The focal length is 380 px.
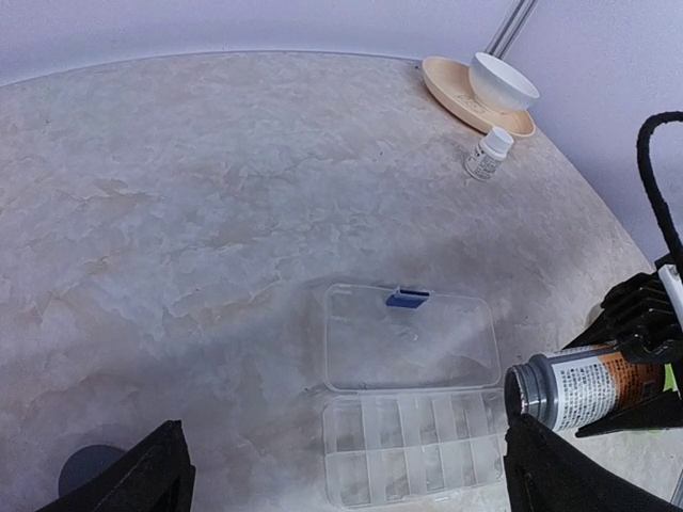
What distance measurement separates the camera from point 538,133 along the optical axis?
22.62 inches

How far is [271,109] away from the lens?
35.6 centimetres

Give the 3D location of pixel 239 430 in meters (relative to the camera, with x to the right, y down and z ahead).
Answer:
(-0.056, 0.094, 0.185)

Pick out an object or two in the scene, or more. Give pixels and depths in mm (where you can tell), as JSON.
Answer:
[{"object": "blue latch", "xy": [409, 300], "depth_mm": 259}, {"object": "white bowl", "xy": [504, 80], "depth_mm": 462}, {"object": "small white bottle", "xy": [489, 155], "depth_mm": 377}, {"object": "clear pill organiser", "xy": [416, 448]}, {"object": "tan plate", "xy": [443, 85]}]

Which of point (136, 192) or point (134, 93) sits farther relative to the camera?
point (134, 93)

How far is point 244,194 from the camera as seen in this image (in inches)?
11.07

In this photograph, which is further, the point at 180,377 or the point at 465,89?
the point at 465,89

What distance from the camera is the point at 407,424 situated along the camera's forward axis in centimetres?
21.7

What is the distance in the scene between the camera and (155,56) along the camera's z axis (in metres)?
0.381

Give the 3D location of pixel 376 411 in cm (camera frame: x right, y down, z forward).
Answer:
(2.0, 9.4, 21.6)

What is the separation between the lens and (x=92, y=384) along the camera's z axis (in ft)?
0.552

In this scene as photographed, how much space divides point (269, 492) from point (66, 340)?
0.144m

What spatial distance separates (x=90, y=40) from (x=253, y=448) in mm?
450

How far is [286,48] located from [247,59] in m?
0.109

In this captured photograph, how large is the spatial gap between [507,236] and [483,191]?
0.063m

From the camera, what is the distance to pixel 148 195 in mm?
252

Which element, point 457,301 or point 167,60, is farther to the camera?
point 167,60

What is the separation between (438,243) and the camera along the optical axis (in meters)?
0.319
